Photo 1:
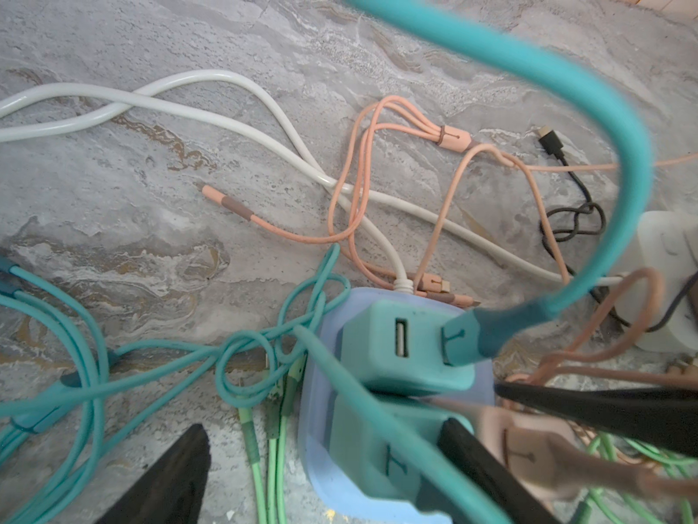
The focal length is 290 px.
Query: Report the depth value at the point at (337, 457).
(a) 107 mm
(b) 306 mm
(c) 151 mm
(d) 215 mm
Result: (a)
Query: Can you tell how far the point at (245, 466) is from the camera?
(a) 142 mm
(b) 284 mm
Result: (a)
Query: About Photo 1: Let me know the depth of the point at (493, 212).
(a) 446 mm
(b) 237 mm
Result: (b)
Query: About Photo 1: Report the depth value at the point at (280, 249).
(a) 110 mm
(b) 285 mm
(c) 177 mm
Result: (c)
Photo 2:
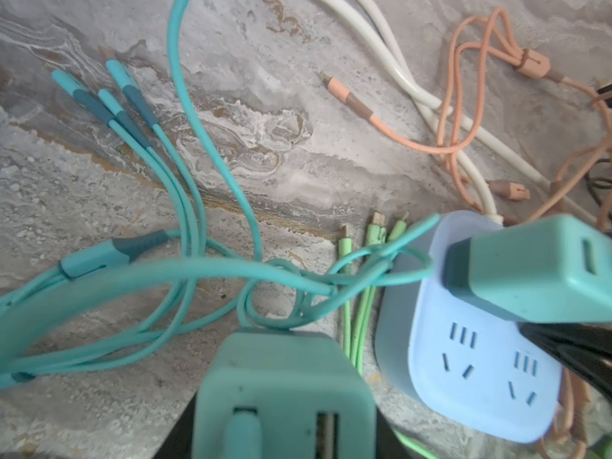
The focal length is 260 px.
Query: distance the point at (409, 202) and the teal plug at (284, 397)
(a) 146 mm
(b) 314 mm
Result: (a)
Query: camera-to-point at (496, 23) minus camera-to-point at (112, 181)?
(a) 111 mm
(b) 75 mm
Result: (a)
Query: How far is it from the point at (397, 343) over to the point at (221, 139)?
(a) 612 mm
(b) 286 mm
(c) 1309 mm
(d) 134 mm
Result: (d)
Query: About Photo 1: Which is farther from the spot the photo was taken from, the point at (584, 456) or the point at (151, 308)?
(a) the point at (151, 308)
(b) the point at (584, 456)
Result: (a)
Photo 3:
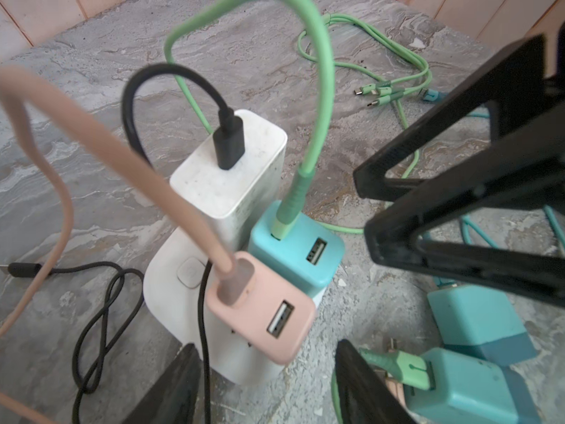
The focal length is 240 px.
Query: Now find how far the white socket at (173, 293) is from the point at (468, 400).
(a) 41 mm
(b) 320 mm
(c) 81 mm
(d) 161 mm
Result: (d)
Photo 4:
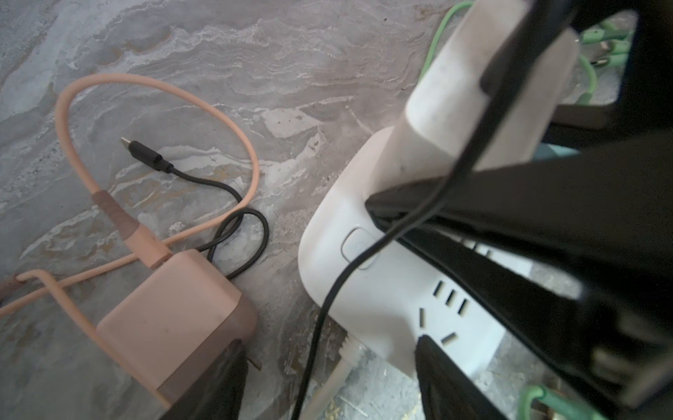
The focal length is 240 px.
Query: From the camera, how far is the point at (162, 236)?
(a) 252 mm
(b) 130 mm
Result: (b)
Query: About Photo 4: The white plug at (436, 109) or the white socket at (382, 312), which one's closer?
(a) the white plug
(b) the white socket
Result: (a)
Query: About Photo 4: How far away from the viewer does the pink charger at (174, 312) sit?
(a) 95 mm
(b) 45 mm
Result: (a)
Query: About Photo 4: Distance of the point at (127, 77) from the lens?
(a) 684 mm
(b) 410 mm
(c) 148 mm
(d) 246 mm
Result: (c)
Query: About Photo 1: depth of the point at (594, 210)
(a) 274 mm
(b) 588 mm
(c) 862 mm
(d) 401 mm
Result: (a)
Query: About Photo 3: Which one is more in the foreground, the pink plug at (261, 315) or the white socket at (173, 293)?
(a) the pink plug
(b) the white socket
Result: (a)
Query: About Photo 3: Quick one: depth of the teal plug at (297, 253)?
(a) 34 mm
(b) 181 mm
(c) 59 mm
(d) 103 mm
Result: (d)
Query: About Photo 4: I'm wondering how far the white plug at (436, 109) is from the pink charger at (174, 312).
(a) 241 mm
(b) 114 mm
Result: (b)
